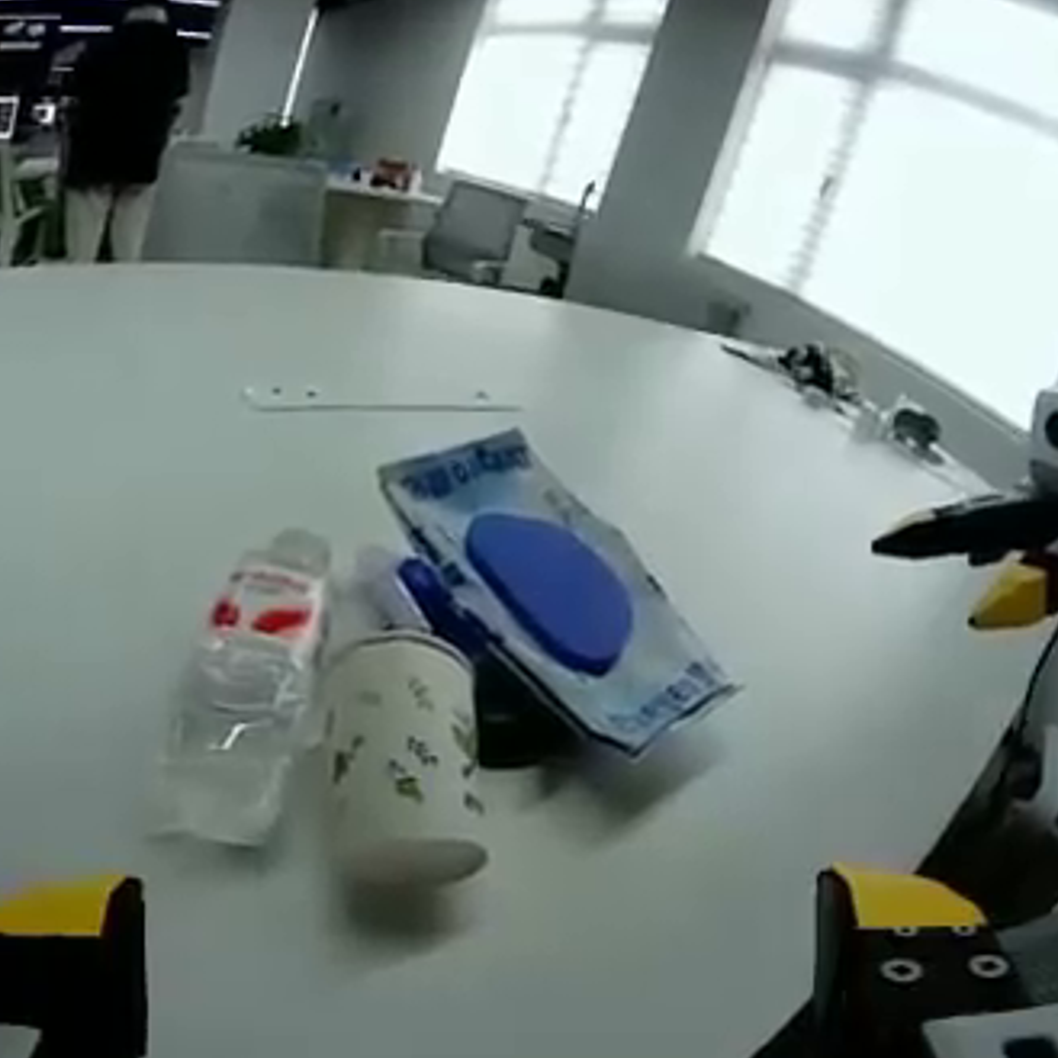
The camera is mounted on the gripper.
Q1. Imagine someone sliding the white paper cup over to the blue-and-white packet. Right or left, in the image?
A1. right

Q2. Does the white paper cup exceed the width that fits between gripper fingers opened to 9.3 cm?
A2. no

